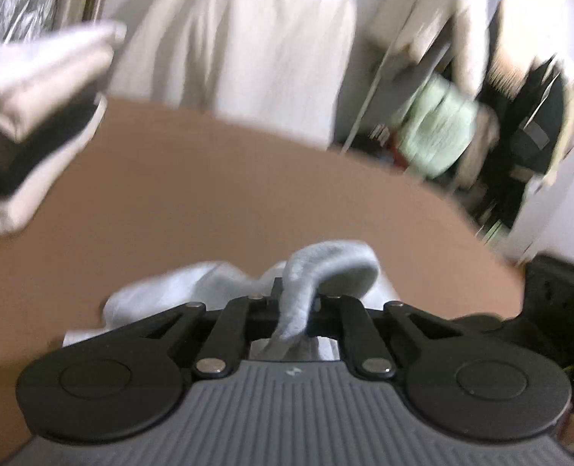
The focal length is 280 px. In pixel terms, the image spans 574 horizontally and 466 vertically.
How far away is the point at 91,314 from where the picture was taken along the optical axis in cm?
20.6

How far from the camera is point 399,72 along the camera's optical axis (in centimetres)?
97.2

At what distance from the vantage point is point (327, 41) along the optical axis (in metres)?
0.857

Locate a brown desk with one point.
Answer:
(220, 210)

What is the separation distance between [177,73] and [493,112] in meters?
1.622

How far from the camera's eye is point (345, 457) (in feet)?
0.124

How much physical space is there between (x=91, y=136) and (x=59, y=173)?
0.148 m

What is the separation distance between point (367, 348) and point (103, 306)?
246 millimetres

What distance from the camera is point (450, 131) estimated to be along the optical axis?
1.164 meters

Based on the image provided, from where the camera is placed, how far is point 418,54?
0.815 metres

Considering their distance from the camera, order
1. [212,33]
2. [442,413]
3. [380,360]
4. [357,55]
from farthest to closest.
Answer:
[357,55], [212,33], [380,360], [442,413]

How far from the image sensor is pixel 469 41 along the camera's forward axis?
0.677 m

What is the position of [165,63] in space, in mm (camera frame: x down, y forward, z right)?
(-583, 786, -426)

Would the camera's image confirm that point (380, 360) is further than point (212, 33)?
No

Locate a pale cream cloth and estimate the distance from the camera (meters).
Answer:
[231,55], 0.766 meters

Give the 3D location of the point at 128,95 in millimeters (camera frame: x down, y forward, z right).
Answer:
(-501, 832, -586)

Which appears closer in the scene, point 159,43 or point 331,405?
point 331,405

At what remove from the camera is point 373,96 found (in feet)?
3.517

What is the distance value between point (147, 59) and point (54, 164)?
0.715 meters
